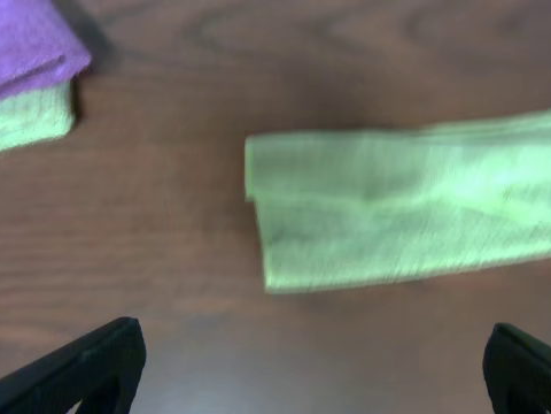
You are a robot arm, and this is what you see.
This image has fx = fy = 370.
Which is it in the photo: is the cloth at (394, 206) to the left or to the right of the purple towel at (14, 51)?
right
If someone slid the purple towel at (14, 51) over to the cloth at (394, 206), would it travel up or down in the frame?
down
